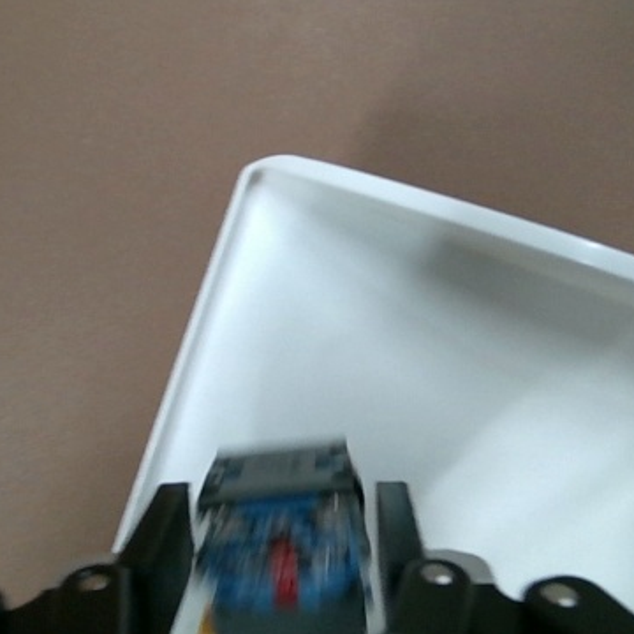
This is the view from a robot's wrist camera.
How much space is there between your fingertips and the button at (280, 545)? The fingertips are 2.8cm from the button at (280, 545).
